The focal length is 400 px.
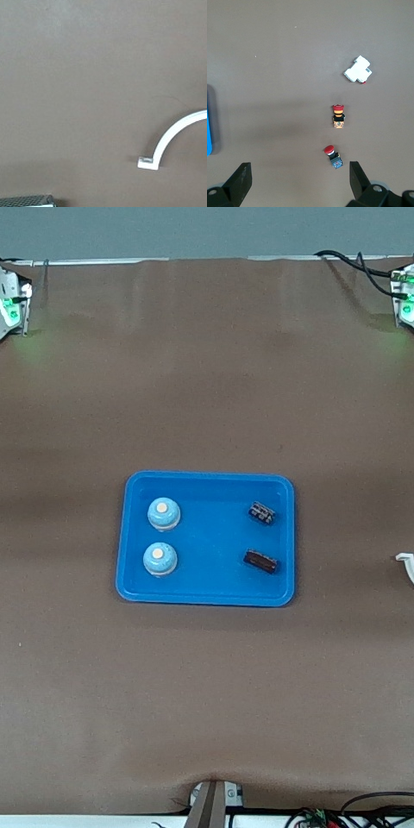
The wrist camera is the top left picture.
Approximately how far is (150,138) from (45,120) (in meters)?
0.140

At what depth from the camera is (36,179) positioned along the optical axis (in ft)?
1.837

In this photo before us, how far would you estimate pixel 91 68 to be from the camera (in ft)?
1.721

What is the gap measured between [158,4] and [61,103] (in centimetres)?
17.8

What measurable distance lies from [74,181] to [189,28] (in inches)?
9.96

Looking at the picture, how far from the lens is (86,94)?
20.90 inches

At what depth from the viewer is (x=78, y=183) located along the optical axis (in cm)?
55.1

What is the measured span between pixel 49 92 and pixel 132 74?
112mm

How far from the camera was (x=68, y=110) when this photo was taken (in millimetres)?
538

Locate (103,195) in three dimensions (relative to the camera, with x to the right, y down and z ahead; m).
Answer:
(0.001, 0.122, 0.547)

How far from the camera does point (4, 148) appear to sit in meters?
0.561

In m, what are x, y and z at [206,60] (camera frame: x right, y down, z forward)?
(0.131, -0.055, 0.496)

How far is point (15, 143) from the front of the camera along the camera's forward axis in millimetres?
557

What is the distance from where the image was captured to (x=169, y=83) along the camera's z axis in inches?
20.05

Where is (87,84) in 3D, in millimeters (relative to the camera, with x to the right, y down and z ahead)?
(-19, -25, 528)

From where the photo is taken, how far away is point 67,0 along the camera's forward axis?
0.517 metres
